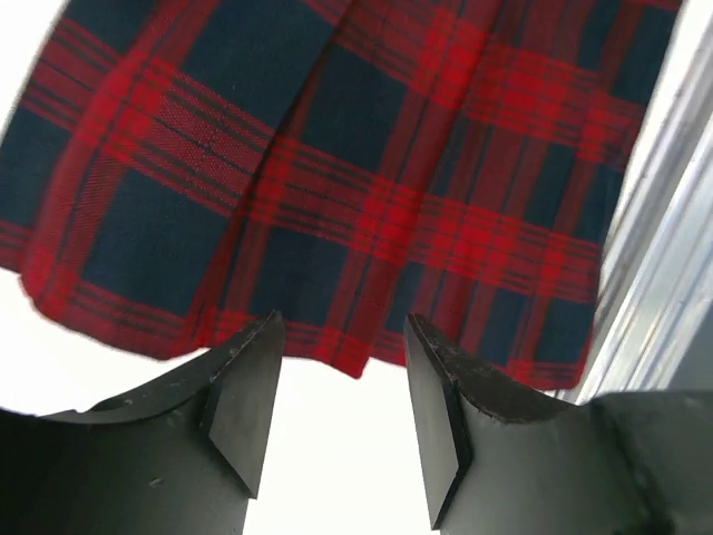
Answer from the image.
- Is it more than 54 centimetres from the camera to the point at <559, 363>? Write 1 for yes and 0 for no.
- 0
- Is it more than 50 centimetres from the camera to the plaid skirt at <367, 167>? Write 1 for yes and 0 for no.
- 0
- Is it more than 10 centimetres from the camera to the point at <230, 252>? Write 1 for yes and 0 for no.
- 1
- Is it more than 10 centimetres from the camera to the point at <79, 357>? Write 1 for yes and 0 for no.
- 1
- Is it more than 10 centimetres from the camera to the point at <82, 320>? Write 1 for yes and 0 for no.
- 1
